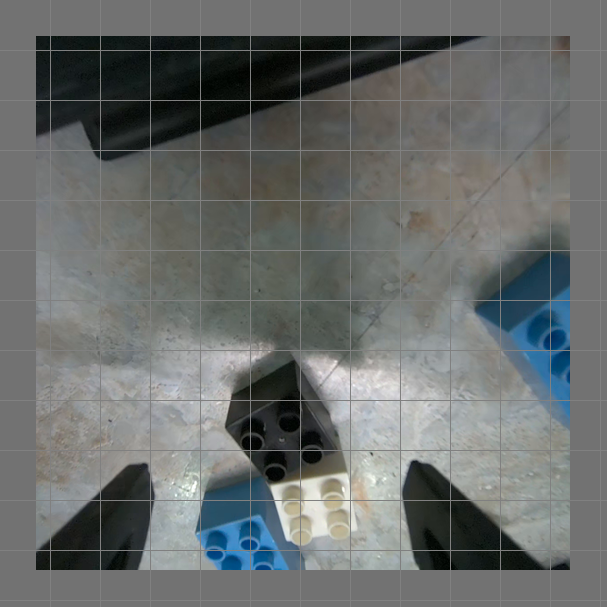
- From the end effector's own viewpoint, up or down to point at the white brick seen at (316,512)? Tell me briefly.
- Down, in its own frame.
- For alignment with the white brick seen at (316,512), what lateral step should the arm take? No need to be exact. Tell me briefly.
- About 17 millimetres to the right, I think.
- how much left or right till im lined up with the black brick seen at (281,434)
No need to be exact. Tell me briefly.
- Roughly 2 millimetres to the right.
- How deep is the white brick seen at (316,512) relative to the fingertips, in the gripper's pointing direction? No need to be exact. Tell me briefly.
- The white brick seen at (316,512) is 13 millimetres ahead.
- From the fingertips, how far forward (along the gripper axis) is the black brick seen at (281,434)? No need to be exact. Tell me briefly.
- 17 millimetres.
